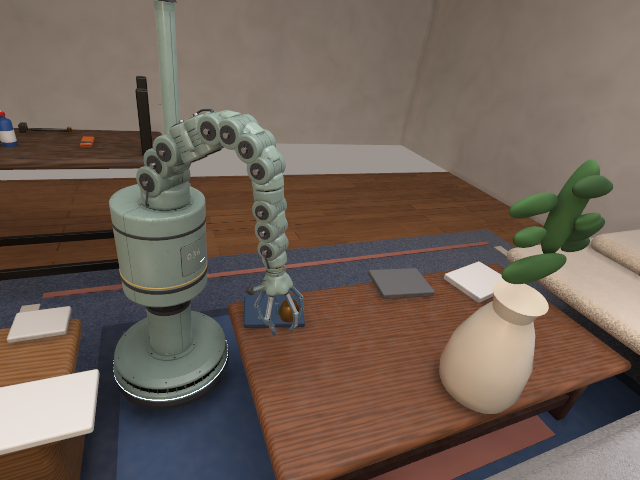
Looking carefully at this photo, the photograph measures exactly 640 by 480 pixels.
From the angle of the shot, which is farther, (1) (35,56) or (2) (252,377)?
(1) (35,56)

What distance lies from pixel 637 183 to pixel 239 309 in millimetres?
3377

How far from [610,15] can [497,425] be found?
352.3 cm

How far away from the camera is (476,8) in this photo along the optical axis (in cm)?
437.7

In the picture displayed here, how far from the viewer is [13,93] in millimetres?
3802

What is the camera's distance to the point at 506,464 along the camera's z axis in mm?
1540

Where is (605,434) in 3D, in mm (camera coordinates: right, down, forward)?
(983, 669, 1290)

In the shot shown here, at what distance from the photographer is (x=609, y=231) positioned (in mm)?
3281

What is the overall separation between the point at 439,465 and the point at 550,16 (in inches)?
160.71

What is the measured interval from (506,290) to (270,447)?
0.843 metres

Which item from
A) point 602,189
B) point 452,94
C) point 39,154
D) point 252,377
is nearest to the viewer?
point 602,189

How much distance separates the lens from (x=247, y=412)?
1.591m

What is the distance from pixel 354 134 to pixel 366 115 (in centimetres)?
31.2

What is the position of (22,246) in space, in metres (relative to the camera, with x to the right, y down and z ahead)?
(-1.917, 0.042, 2.416)

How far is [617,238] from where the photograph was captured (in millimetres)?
2081

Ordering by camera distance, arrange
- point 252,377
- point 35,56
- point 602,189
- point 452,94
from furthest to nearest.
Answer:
1. point 452,94
2. point 35,56
3. point 252,377
4. point 602,189

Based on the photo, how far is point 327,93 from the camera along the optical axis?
503.6 centimetres

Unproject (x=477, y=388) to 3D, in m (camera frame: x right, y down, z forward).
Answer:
(0.505, 0.476, 1.202)

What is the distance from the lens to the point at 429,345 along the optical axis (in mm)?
1502

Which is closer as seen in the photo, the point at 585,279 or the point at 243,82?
the point at 585,279

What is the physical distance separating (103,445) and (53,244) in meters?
1.613

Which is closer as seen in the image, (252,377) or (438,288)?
(252,377)

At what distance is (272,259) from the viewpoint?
1082 millimetres
